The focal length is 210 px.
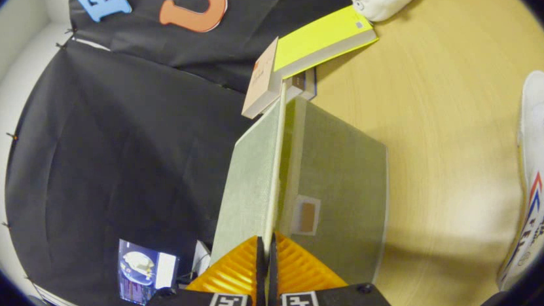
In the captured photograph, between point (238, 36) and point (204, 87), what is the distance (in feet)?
1.251

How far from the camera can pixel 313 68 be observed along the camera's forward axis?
53.4cm

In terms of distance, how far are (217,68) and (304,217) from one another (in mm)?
961

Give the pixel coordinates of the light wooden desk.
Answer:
[450,122]

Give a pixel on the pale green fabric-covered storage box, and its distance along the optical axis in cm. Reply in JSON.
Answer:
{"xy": [340, 182], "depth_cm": 20.8}

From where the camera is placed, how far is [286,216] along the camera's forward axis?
0.537ft

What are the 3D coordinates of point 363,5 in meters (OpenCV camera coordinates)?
(0.199, -0.356, 0.304)

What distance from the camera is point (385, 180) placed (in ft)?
0.862

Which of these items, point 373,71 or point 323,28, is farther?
point 323,28

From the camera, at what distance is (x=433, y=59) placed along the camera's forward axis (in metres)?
0.229

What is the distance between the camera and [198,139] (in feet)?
3.232

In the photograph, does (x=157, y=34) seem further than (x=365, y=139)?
Yes

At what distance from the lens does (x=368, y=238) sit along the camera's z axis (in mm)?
215

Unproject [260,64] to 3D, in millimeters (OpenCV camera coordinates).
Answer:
(-35, -309, 593)

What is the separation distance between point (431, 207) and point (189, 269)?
3.880ft

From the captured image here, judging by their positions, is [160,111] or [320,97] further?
[160,111]

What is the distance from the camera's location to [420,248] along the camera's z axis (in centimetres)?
18.2

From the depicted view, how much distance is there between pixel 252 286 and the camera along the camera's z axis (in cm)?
8.1

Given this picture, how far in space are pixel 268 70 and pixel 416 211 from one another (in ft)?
1.563
